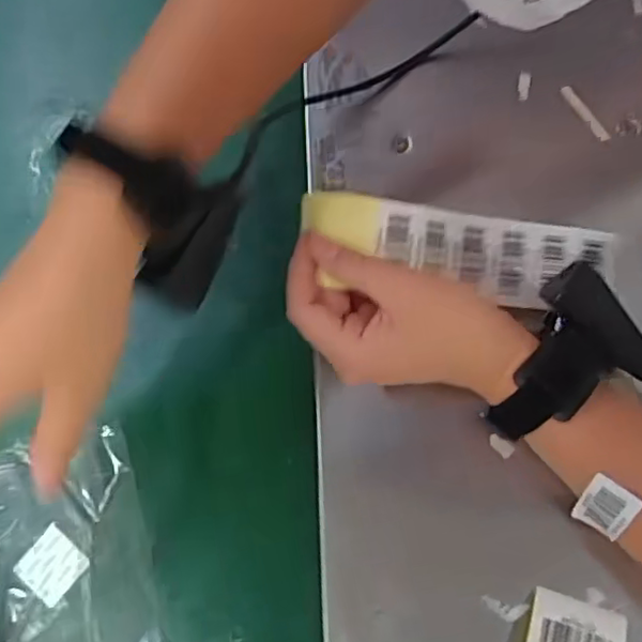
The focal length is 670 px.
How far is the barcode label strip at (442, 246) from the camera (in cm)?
39.0
